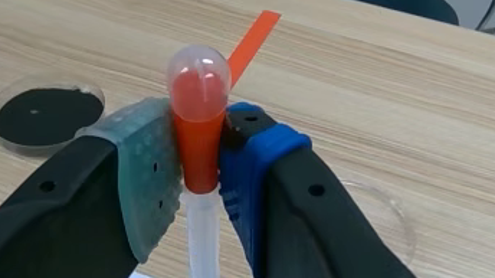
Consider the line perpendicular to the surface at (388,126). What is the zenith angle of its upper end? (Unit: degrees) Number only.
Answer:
0
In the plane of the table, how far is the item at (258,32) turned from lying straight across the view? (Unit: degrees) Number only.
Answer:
68
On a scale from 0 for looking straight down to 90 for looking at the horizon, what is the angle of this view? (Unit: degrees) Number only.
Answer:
44
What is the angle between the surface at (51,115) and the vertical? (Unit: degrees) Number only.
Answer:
86
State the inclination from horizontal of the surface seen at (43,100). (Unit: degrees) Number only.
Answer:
1
